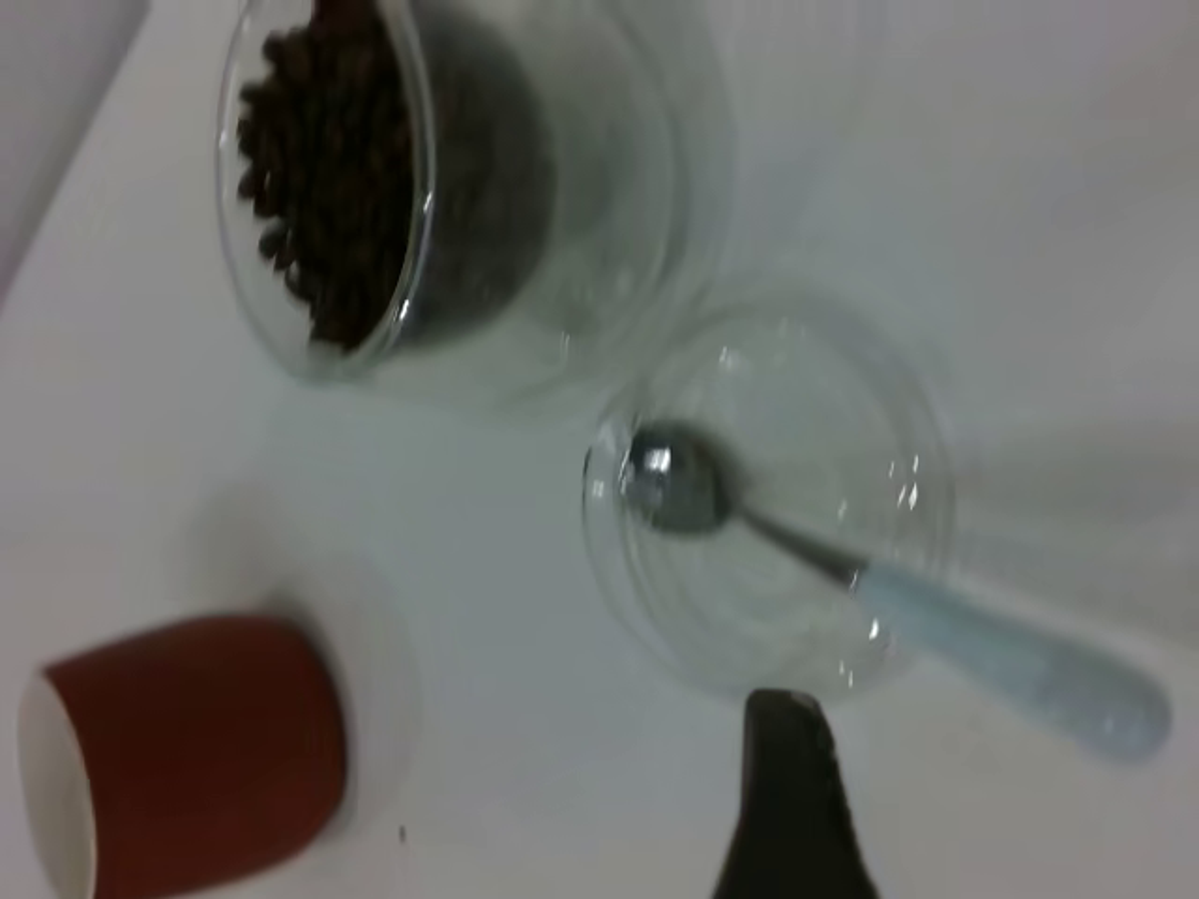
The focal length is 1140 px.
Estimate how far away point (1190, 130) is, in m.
0.187
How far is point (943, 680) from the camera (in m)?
0.230
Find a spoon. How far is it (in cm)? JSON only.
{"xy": [680, 482], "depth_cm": 26.9}
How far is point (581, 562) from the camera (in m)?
0.307
